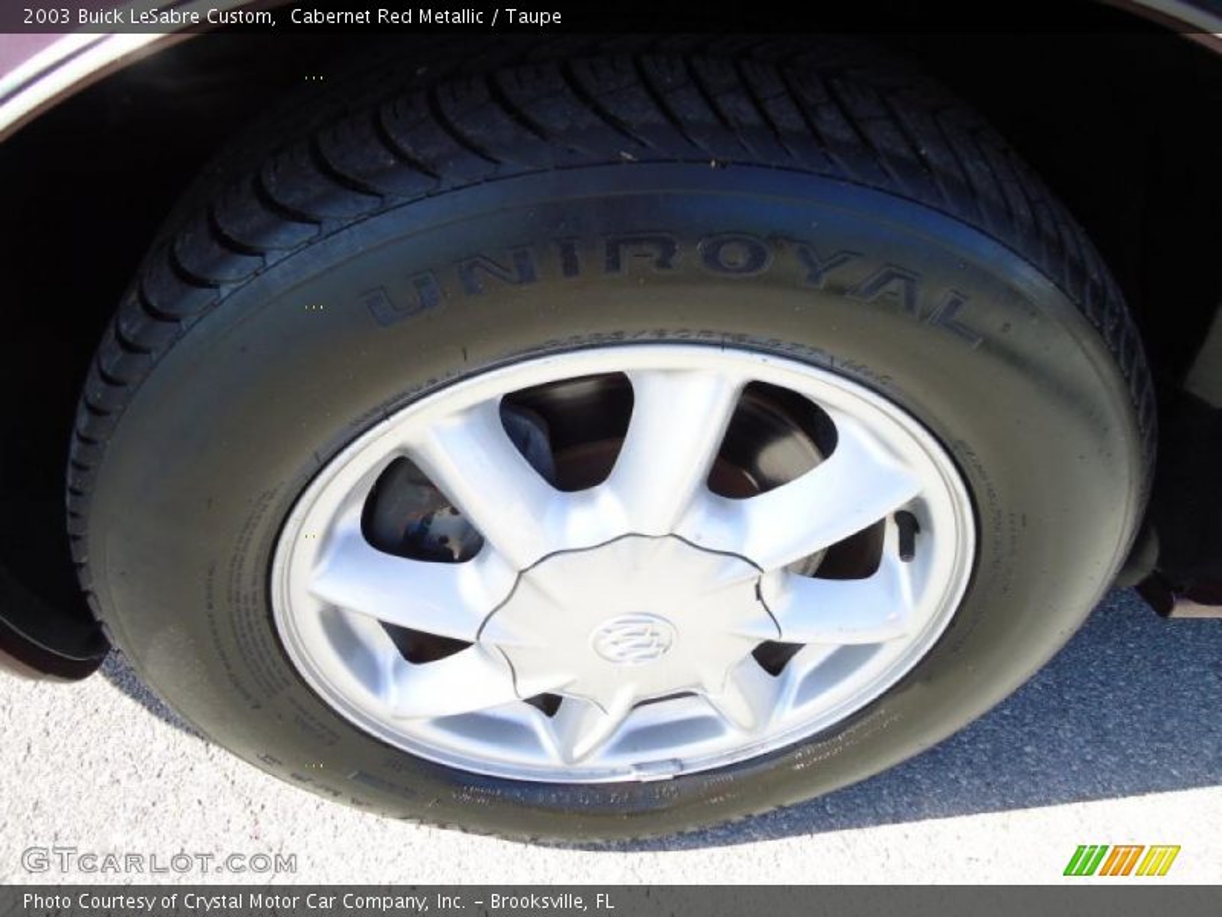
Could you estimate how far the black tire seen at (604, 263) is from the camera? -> 888 mm.
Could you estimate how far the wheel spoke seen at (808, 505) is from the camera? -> 1018 mm.
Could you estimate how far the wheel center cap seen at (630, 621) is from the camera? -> 1058 mm.
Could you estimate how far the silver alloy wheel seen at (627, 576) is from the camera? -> 1025 mm.
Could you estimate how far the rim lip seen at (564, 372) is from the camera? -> 930 mm.
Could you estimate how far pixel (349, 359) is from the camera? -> 906 mm.
